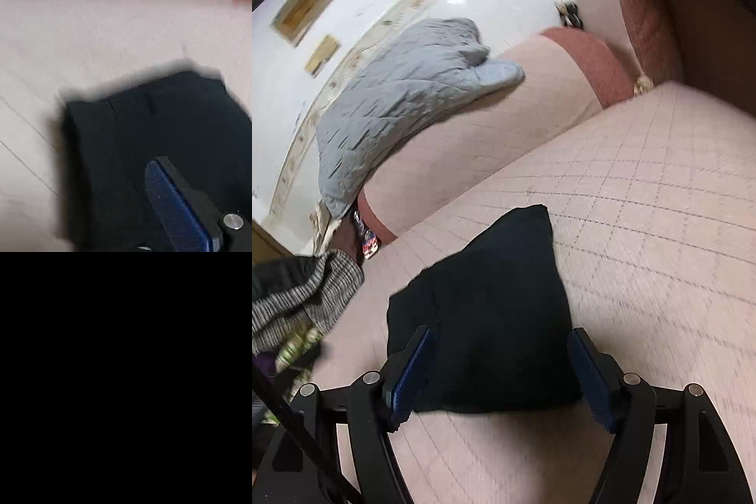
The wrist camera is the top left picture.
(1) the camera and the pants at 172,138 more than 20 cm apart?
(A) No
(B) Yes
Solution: (B)
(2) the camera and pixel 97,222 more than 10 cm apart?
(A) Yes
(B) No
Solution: (A)
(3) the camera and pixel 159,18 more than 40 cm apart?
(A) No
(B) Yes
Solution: (B)
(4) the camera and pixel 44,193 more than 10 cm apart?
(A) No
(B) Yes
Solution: (B)
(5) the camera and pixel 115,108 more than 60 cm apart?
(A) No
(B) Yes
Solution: (A)
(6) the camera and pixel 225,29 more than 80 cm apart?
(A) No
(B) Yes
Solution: (A)
